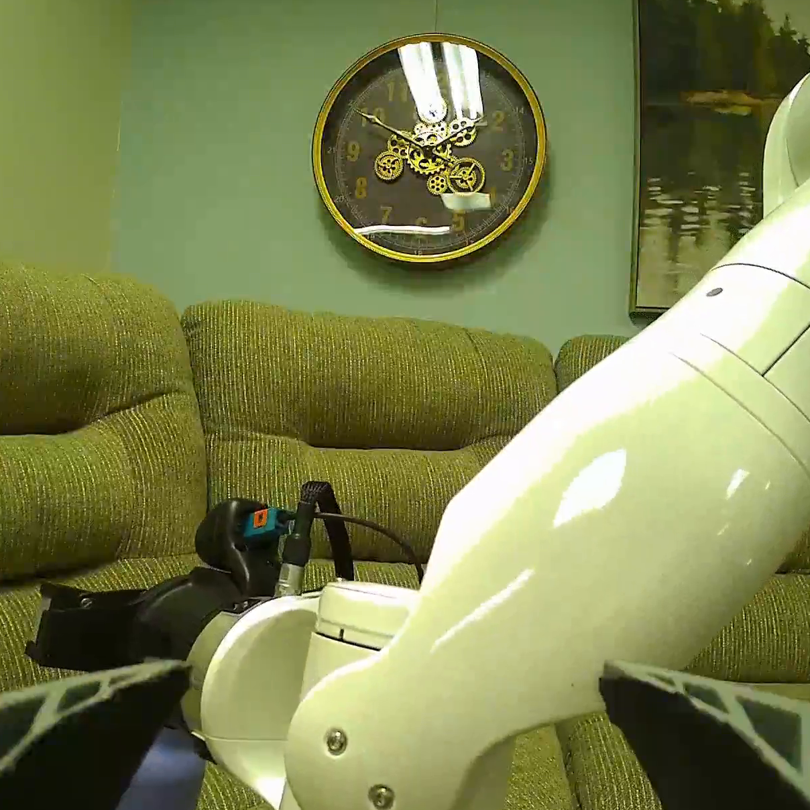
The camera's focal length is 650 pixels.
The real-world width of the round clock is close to 0.59 m.
